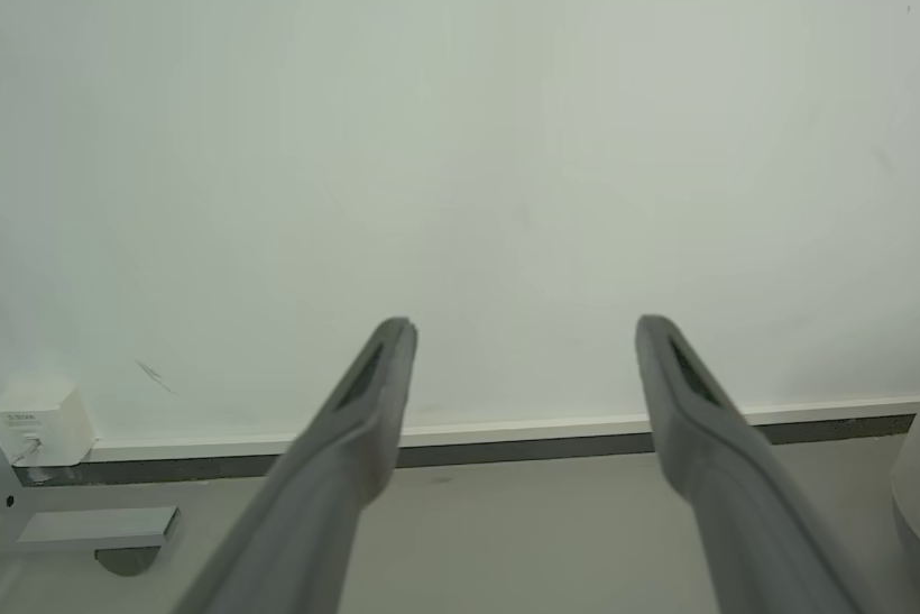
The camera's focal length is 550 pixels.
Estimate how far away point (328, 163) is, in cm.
58.3
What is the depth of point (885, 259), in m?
0.707
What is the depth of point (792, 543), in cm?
6.3
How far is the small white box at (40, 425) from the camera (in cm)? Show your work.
Physical span ≈ 11.1 cm
Edge pixels: (24, 383), (56, 465)
Span in pixels = √((56 - 24)² + (465 - 383)²) = 88 px
Depth = focal length · physical span / span in pixels = 550 · 11.1 / 88 = 69.4 cm
